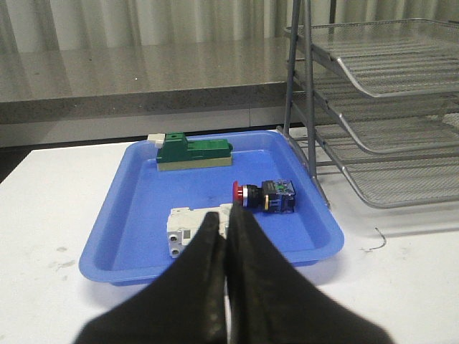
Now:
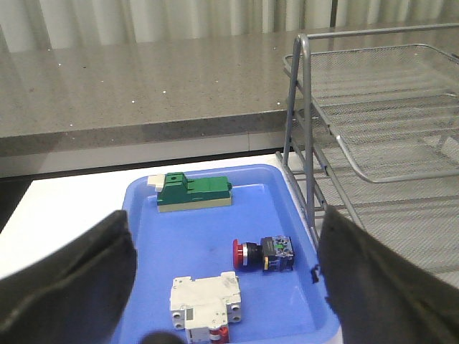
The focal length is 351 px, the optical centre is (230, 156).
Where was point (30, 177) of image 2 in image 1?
[31, 147]
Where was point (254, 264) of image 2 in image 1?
[254, 206]
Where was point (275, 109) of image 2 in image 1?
[276, 81]
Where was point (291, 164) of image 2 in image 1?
[293, 134]
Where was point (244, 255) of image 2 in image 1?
[244, 196]
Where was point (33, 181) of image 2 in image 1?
[32, 150]
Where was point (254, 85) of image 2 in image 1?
[255, 67]
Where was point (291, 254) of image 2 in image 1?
[292, 192]
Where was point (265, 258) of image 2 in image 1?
[266, 196]
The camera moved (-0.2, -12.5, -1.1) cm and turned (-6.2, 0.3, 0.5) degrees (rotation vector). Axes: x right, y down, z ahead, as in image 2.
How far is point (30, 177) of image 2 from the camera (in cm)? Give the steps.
In image 1: (31, 147)
Lens distortion: small
Without the rotation = (31, 147) rotated by (6.2, -0.3, -0.5) degrees = (27, 110)
Disparity in y = 110 − 177 = -67 px
Pixels from centre = 110 − 156 = -46 px
Depth = (focal length × move down − pixels from centre × move ahead) ÷ disparity = (351 × (-12.5) − (-46) × (-1.1)) ÷ (-67) = (-4387.5 − 50.6) ÷ (-67) = -4438.1 ÷ (-67) = 66.2 cm
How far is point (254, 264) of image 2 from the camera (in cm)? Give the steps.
In image 1: (254, 206)
Lens distortion: small
Without the rotation = (254, 206) rotated by (6.2, -0.3, -0.5) degrees = (252, 167)
Disparity in y = 167 − 264 = -97 px
Pixels from centre = 167 − 156 = 11 px
Depth = (focal length × move down − pixels from centre × move ahead) ÷ disparity = (351 × (-12.5) − 11 × (-1.1)) ÷ (-97) = (-4387.5 − (-12.1)) ÷ (-97) = -4375.4 ÷ (-97) = 45.1 cm
